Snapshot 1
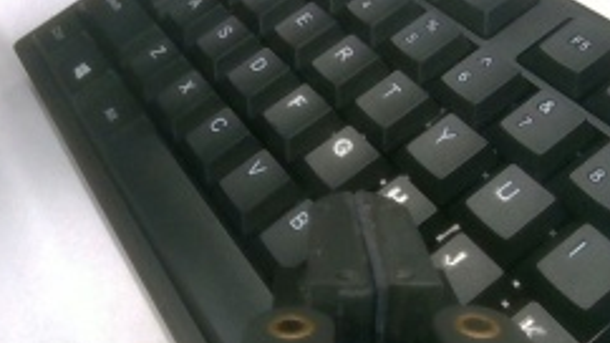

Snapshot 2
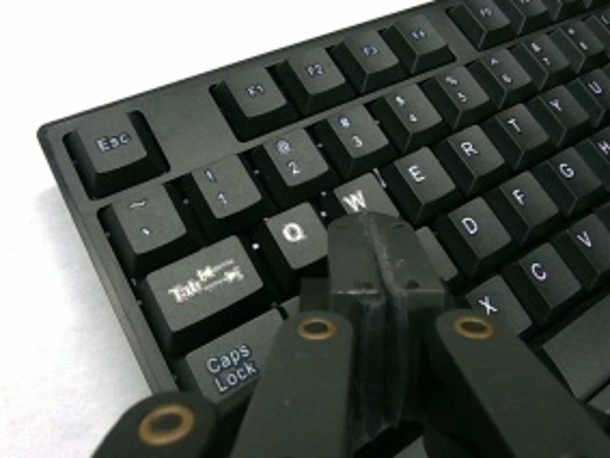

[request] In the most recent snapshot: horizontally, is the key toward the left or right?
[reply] Left.
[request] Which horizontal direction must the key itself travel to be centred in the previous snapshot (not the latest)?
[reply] Left.
